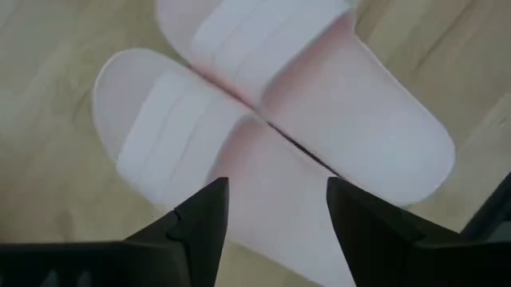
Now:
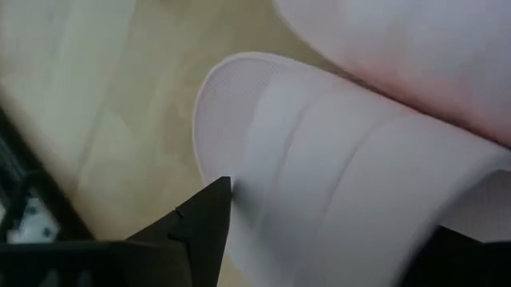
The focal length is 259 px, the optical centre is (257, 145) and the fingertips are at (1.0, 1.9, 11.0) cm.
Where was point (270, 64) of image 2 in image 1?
[151, 60]
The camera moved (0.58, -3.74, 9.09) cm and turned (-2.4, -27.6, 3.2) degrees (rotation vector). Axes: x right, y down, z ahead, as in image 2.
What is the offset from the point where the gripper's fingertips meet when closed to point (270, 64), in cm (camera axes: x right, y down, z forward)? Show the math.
Same point in image 1: (151, 60)
Lens distortion: small, but the point shifts too little to triangulate reliably
Depth ≈ 12.4 cm
Right of the camera = (x − centre x) × depth ÷ focal length = (270 − 257) × 12.4 ÷ 259 = 0.6 cm
Down from the camera = (y − centre y) × depth ÷ focal length = (64 − 145) × 12.4 ÷ 259 = -3.9 cm
From the fingertips = (right, down, depth) − fingertips = (0.6, -3.9, 12.4) − (1.0, 1.9, 11.0) = (-0.4, -5.8, 1.4) cm
Would the fingertips close on that exact spot? no
